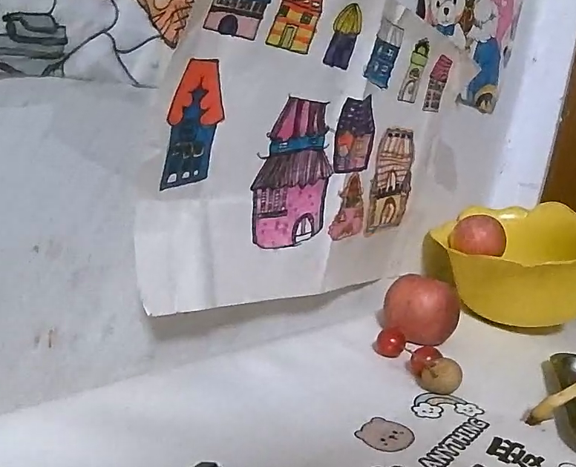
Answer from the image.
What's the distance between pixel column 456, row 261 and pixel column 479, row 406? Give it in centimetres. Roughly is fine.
About 22 centimetres
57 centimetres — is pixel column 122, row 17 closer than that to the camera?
Yes
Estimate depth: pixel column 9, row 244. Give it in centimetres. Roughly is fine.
About 26 centimetres
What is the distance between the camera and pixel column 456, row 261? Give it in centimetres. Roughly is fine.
About 57 centimetres
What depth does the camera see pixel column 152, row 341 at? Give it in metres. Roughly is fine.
About 0.35 metres
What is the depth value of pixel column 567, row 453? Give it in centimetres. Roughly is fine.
About 32 centimetres
